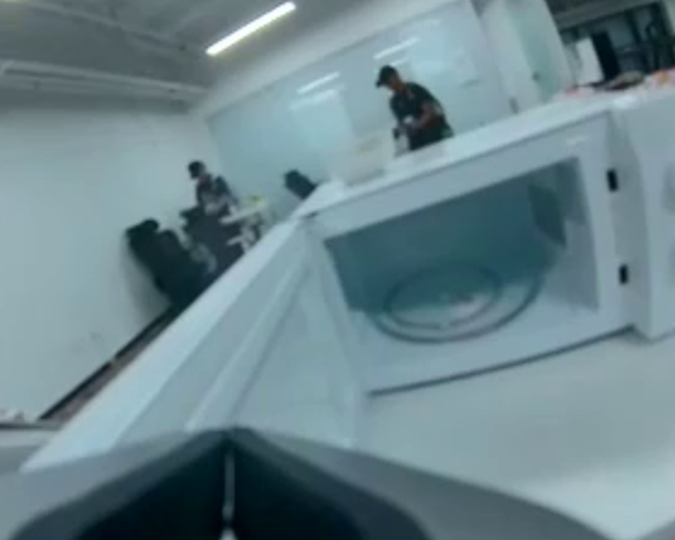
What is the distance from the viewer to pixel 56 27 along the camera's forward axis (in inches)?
100.69

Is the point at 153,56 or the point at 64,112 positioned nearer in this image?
the point at 64,112

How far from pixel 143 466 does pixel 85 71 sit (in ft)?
13.34

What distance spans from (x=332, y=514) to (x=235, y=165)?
5.66 meters

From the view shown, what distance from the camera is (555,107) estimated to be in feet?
1.67

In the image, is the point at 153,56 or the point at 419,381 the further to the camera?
the point at 153,56

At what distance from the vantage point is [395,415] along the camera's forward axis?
1.429 feet

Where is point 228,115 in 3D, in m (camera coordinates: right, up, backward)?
(-1.559, 2.368, -5.057)

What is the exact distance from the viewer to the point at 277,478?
8.2 centimetres

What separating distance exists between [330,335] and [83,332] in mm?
3126

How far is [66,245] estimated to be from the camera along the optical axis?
263.9cm

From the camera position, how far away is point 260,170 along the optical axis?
5.23 metres

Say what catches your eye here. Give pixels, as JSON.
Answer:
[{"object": "door", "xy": [255, 335]}]

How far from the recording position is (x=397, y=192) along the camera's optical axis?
0.38 meters

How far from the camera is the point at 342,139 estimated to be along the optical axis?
4973 mm

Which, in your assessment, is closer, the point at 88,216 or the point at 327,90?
the point at 88,216

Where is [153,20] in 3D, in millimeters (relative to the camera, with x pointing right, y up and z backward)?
(-2280, 3414, -3842)

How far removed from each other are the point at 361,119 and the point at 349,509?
17.256 feet
